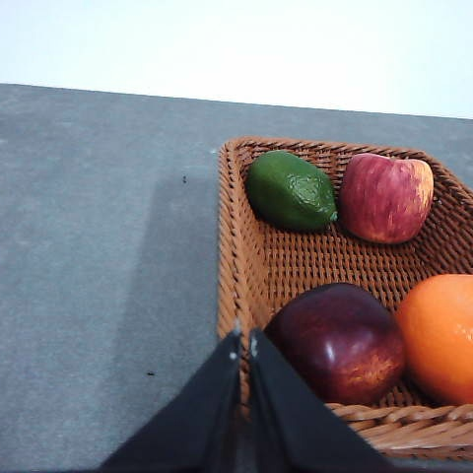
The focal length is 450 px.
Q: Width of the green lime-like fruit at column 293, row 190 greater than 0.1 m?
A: no
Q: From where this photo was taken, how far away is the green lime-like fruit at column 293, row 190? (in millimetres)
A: That's 346 mm.
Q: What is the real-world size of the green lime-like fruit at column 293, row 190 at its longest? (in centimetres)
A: I'd say 8.4 cm.
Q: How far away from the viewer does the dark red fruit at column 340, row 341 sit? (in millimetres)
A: Estimated at 199 mm.
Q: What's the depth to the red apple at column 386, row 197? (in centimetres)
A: 33.2 cm or so.
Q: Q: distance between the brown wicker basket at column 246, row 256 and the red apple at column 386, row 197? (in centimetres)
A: Best guess: 13.3 cm.
